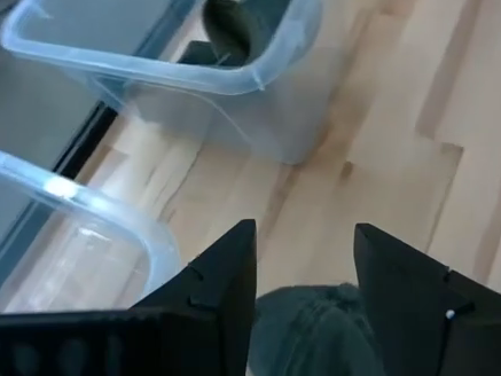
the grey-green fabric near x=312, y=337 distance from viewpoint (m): 0.204
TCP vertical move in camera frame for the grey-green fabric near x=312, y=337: down
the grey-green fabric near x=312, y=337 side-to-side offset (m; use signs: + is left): -0.010
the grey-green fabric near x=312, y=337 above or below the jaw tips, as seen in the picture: below
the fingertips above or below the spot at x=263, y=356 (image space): above
